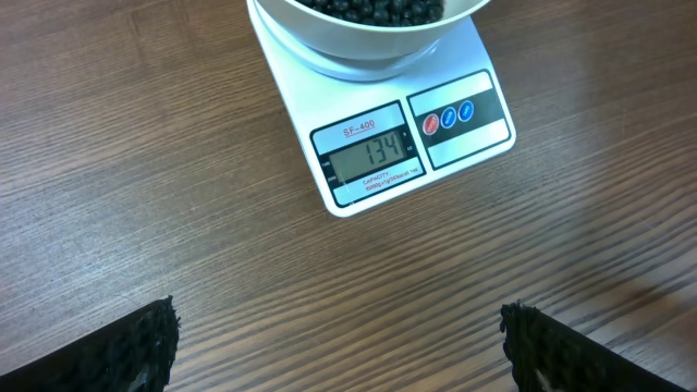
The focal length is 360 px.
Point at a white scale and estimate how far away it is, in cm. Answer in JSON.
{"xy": [393, 132], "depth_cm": 24.4}
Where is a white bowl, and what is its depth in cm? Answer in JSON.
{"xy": [346, 39], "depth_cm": 17.3}
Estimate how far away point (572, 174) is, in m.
0.282
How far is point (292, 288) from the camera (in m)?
0.243
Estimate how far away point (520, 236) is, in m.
0.270
